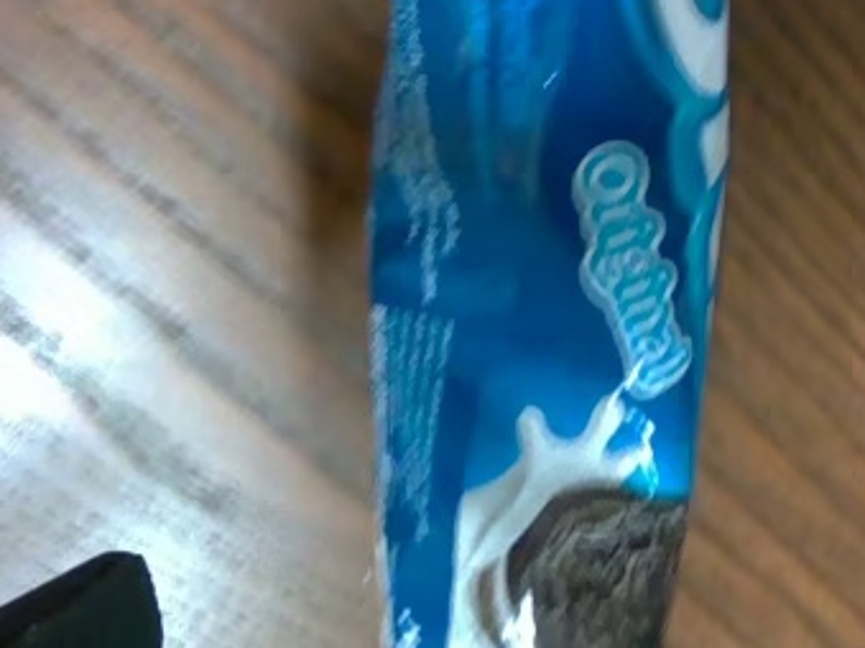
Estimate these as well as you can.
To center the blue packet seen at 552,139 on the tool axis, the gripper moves 0.003 m to the right and 0.047 m up.
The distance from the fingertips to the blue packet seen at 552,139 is 0.054 m.
